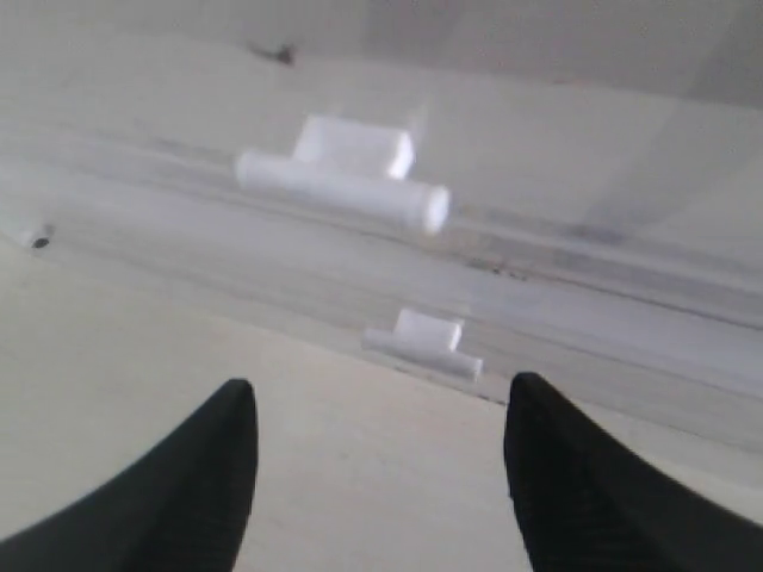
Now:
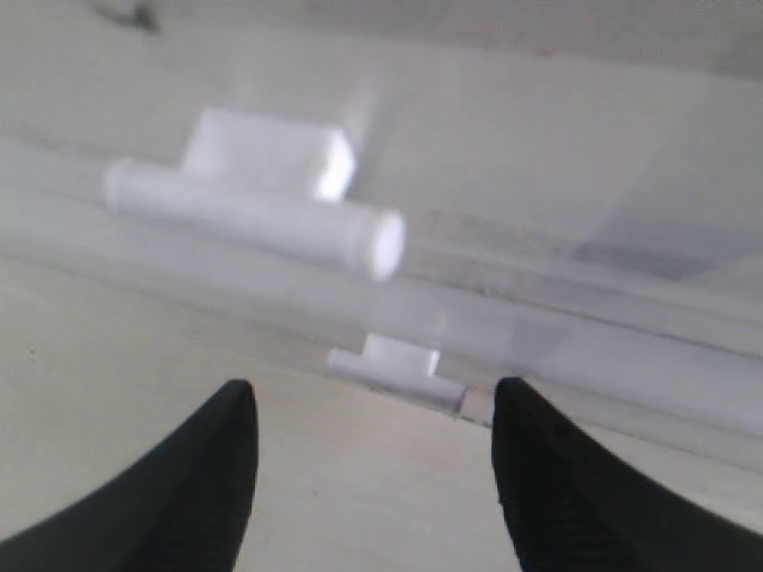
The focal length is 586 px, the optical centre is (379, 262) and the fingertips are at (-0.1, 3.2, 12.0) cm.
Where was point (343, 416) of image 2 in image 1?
[372, 391]
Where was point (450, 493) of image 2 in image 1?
[464, 461]
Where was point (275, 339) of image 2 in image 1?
[317, 323]
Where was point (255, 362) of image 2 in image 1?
[299, 343]
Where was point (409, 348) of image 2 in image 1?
[436, 323]
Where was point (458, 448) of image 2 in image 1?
[473, 421]
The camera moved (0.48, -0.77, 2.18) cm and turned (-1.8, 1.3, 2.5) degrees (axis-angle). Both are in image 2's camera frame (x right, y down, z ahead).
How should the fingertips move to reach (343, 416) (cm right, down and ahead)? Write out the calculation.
In image 1: (372, 391)
Lens distortion: small
With the camera's turn undone = (372, 391) rotated by (1.8, -1.3, -2.5) degrees = (364, 372)
Parallax in y = 372 − 416 = -44 px
Pixels from centre = 372 − 262 = 110 px
Depth = (focal length × move down − pixels from centre × move ahead) ÷ parallax = (586 × (-0.77) − 110 × 2.18) ÷ (-44) = (-451.22 − 239.8) ÷ (-44) = -691.02 ÷ (-44) = 15.7 cm
Right of the camera = (x − centre x) × depth ÷ focal length = (343 − 379) × 15.7 ÷ 586 = -1.0 cm
Down from the camera = (y − centre y) × depth ÷ focal length = (416 − 262) × 15.7 ÷ 586 = 4.1 cm
From the fingertips = (right, down, depth) − fingertips = (-1.0, 4.1, 15.7) − (-0.1, 3.2, 12.0) = (-0.9, 0.9, 3.7) cm
Would closing now pinch that exact spot? no
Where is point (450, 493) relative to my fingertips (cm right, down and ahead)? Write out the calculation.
In image 1: (464, 461)
Lens distortion: small
With the camera's turn undone = (464, 461) rotated by (1.8, -1.3, -2.5) degrees = (458, 437)
Parallax in y = 437 − 493 = -56 px
Pixels from centre = 437 − 262 = 175 px
Depth = (focal length × move down − pixels from centre × move ahead) ÷ parallax = (586 × (-0.77) − 175 × 2.18) ÷ (-56) = (-451.22 − 381.5) ÷ (-56) = -832.72 ÷ (-56) = 14.9 cm
Right of the camera = (x − centre x) × depth ÷ focal length = (450 − 379) × 14.9 ÷ 586 = 1.8 cm
Down from the camera = (y − centre y) × depth ÷ focal length = (493 − 262) × 14.9 ÷ 586 = 5.9 cm
From the fingertips = (right, down, depth) − fingertips = (1.8, 5.9, 14.9) − (-0.1, 3.2, 12.0) = (1.9, 2.7, 2.9) cm
Would closing now pinch that exact spot? no
